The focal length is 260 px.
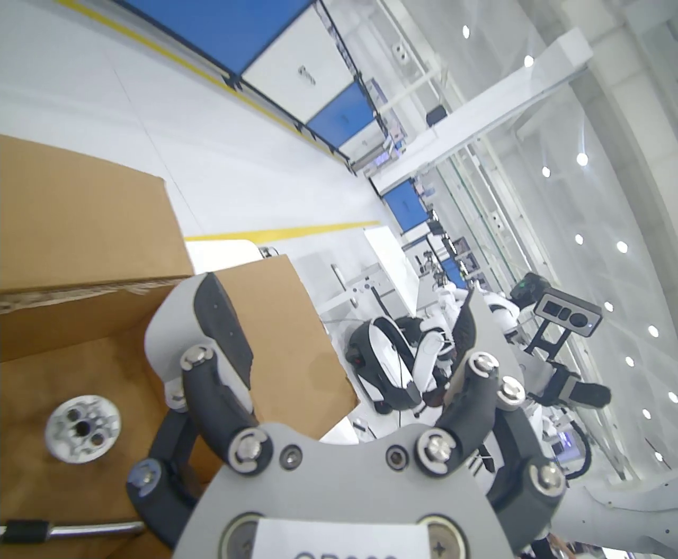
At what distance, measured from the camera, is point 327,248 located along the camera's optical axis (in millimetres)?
2731

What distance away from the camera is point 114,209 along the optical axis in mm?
223

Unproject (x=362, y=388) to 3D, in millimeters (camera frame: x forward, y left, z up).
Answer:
(1942, -131, -838)

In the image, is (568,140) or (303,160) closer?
(303,160)

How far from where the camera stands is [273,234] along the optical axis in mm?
1941

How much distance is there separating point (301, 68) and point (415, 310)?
297.6cm

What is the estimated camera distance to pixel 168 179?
4.197 ft

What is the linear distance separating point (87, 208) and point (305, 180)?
10.557ft

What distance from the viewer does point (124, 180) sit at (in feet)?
0.790

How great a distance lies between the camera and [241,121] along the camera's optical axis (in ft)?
7.708

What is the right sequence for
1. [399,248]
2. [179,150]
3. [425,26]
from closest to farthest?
[179,150] → [399,248] → [425,26]

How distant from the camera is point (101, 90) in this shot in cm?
112.6

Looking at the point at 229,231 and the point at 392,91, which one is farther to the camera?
the point at 392,91

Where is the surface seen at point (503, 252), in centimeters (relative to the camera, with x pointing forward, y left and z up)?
(832.9, -526.2, 91.7)

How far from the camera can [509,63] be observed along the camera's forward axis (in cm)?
651.0

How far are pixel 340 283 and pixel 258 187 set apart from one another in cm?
114.7

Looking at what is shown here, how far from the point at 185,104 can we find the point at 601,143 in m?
9.309

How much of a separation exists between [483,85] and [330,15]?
22.772 ft

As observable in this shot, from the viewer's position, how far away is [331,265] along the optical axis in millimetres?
2551

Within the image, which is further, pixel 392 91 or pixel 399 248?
pixel 392 91

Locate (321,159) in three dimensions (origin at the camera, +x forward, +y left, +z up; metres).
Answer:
(4.331, 0.413, 2.087)

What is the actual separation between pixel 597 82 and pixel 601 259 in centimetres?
524.2

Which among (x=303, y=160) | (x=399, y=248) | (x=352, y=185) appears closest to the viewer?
(x=399, y=248)
